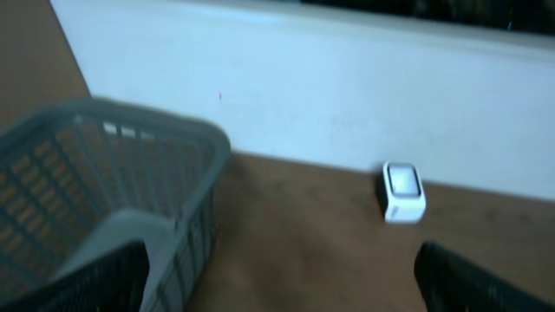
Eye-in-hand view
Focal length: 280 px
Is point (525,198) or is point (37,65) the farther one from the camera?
point (525,198)
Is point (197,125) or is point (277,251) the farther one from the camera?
point (277,251)
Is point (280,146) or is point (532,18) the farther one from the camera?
point (280,146)
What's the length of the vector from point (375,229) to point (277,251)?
roughly 9.1 in
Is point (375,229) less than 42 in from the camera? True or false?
true
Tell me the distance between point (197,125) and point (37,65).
roughly 16.3 in
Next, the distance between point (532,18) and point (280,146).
roughly 22.6 in
